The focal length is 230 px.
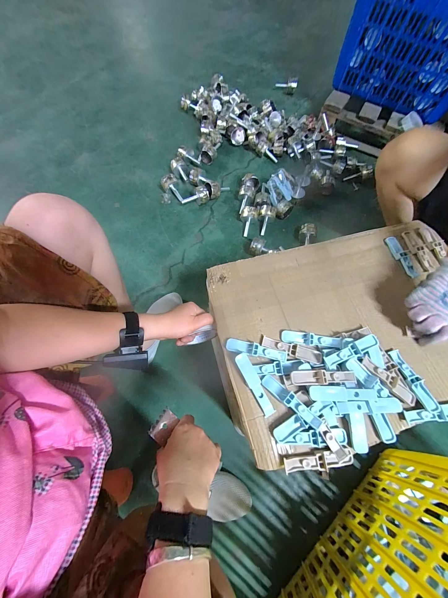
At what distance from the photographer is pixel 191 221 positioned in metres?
0.883

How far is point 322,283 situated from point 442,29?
1057 millimetres

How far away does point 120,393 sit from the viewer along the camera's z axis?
2.114ft

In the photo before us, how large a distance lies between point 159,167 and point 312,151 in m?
0.671

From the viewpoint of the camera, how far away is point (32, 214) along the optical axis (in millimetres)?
312

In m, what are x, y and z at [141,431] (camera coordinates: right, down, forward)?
(-0.221, 0.355, 0.616)

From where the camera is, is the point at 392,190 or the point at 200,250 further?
the point at 200,250

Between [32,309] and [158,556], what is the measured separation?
12.36 inches

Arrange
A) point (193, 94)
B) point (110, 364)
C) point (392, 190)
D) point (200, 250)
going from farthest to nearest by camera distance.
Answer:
point (193, 94)
point (200, 250)
point (392, 190)
point (110, 364)

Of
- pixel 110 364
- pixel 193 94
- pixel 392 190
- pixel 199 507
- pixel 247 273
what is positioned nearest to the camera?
pixel 199 507

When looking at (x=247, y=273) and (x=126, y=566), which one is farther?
(x=247, y=273)

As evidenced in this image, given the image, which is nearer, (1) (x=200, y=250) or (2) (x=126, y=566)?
(2) (x=126, y=566)

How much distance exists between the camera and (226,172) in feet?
3.260

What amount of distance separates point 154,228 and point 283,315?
652mm

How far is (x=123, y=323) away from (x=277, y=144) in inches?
40.30

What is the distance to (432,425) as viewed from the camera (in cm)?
68.5

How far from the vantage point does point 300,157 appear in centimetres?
102.7

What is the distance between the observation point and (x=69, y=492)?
0.249 metres

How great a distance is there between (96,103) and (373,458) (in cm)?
183.8

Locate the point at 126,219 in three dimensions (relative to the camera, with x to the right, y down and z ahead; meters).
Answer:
(-0.375, -0.304, 0.881)

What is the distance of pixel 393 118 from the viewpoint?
0.981 m

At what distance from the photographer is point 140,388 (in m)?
0.653

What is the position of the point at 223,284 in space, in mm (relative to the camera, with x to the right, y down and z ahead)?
(0, -27, 436)
